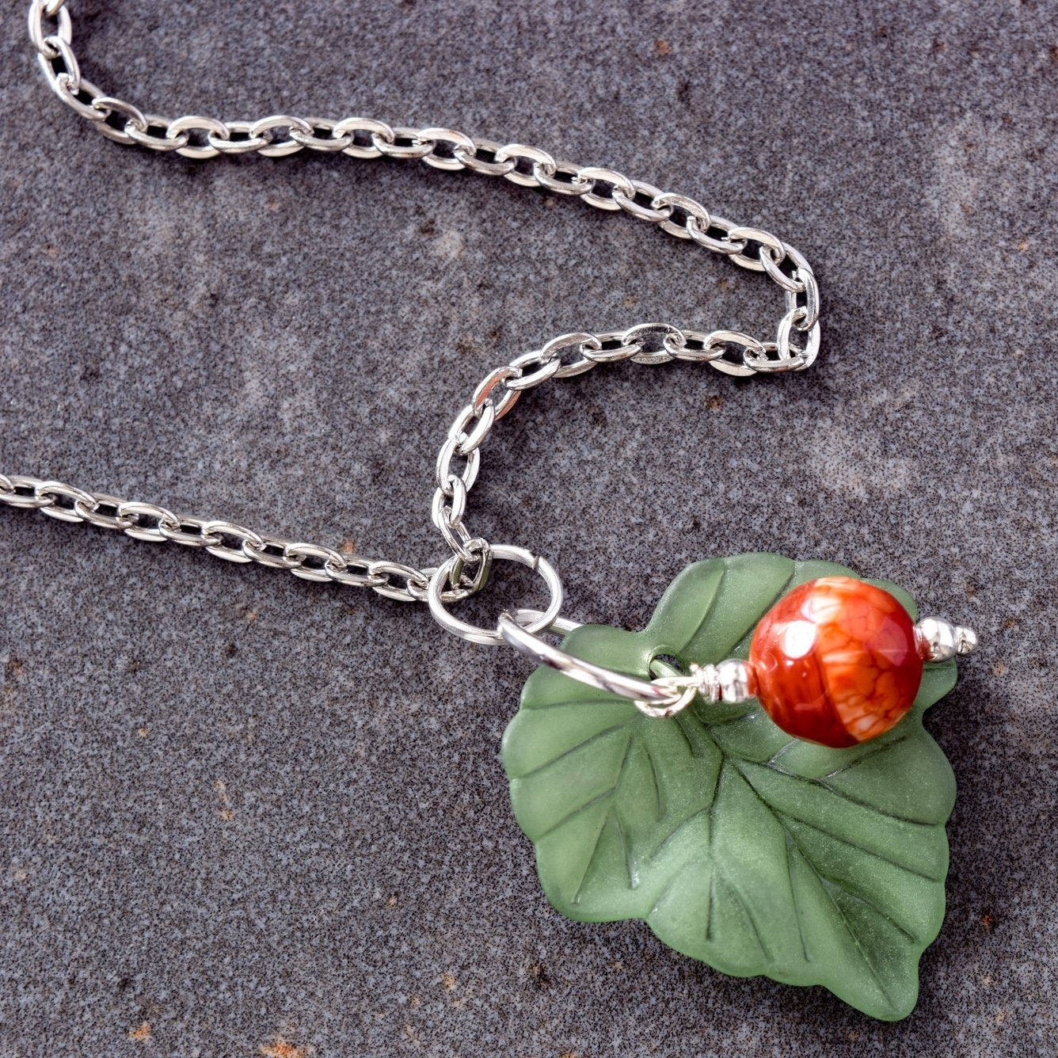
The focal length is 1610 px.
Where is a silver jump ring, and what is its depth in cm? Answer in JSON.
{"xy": [496, 632], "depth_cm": 8.9}
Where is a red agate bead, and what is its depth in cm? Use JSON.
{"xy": [836, 661], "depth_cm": 8.1}
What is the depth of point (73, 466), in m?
0.098
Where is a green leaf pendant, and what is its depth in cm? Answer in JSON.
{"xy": [737, 805], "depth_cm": 8.7}
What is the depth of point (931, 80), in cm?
10.0
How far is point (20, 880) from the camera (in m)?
0.093
